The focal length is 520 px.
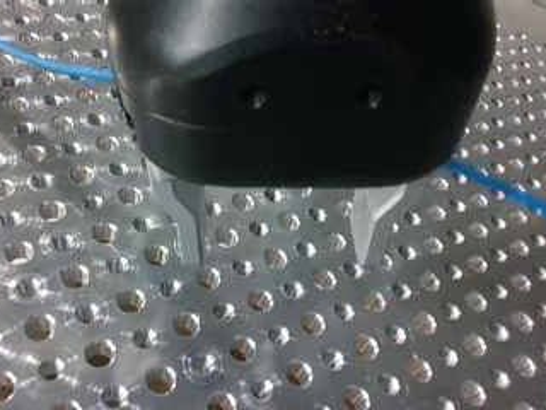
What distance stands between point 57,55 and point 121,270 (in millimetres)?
117

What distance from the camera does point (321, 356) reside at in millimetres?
176

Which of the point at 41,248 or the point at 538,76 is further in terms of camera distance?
the point at 538,76

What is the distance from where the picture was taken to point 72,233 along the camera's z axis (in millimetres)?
178

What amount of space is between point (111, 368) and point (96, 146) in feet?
0.30

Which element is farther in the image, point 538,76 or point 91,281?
point 538,76

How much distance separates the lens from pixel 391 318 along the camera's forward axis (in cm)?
19.4

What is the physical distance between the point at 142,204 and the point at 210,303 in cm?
4.8

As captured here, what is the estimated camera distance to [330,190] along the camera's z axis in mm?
227

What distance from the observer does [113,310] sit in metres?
0.16

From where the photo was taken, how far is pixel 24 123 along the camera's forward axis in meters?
0.20

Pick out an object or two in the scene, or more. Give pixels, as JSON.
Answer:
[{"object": "blue cable", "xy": [514, 195]}]

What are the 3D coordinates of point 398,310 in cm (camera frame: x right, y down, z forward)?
(4.7, 4.0, 19.7)

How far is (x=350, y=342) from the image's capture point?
0.18 meters

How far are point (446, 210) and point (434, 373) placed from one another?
0.270 ft

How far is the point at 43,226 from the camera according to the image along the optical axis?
0.579ft

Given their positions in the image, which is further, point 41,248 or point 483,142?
point 483,142

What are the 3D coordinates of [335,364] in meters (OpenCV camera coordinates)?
(0.021, 0.054, 0.175)
